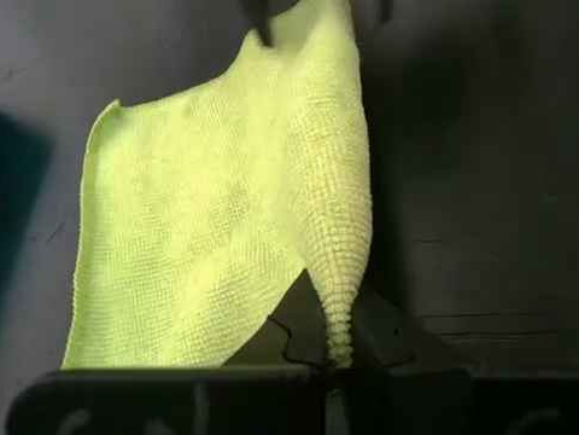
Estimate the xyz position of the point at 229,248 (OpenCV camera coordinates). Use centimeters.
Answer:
(-2.3, 1.2, 15.0)

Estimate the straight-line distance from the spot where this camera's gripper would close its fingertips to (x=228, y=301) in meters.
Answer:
0.043

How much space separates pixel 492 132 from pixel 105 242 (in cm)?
17.0

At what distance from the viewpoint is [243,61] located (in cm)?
18.6

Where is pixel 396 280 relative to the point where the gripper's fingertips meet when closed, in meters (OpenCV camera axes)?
(0.029, 0.003, 0.032)

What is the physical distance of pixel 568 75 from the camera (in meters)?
0.149

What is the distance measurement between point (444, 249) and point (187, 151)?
0.119 metres

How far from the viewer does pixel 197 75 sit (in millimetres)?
224

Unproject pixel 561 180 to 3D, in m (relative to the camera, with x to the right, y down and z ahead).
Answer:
(0.095, -0.013, 0.135)

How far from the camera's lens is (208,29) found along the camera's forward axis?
23.7 cm

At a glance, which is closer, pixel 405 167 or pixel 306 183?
pixel 306 183

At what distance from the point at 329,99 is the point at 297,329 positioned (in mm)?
74

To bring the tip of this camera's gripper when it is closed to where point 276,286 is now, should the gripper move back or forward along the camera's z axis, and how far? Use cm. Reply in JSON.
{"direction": "forward", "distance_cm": 2.2}

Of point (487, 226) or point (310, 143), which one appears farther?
point (487, 226)

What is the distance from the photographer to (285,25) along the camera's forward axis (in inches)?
6.45

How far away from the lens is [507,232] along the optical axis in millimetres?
135

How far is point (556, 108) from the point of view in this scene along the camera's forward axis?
14.6cm

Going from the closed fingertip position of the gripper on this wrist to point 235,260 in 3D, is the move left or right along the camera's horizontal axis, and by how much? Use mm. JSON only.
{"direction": "left", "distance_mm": 30}

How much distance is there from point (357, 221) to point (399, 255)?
5.5 centimetres

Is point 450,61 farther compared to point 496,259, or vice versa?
point 450,61

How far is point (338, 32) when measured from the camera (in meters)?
0.138

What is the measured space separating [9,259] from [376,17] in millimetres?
239

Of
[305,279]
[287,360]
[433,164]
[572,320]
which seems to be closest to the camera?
[287,360]

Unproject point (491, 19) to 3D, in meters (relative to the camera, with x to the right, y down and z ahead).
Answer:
(0.089, -0.087, 0.171)

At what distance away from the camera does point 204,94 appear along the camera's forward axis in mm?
190

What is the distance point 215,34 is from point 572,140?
0.629 ft

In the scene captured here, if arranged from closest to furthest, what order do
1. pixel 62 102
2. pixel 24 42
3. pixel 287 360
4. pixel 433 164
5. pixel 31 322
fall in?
pixel 287 360, pixel 433 164, pixel 31 322, pixel 62 102, pixel 24 42
